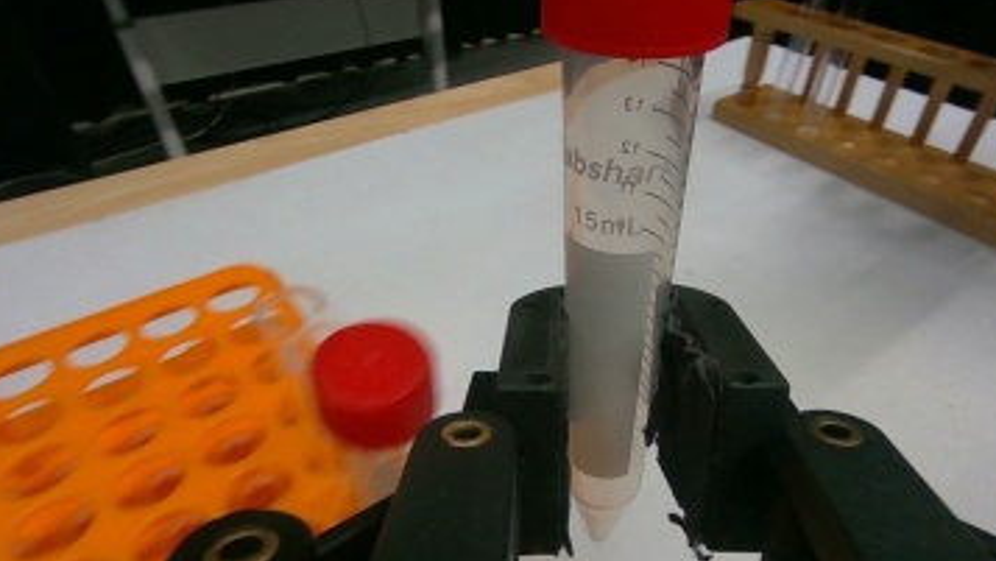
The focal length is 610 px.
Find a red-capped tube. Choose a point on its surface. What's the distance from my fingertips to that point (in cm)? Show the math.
Where the fingertips would meet: pixel (609, 359), depth ≈ 11.4 cm
Red-capped tube: pixel (604, 18), depth ≈ 6.1 cm
Ahead = object depth − fingertip depth = 6.1 − 11.4 = -5.3 cm
Right of the fingertips ≈ -0.5 cm
Down from the fingertips ≈ -3.8 cm
Distance = √(ahead² + right² + down²) = √((-5.3)² + (-0.5)² + (-3.8)²) = 6.5 cm
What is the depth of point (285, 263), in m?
0.321
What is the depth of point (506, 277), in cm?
31.8
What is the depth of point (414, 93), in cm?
202.5
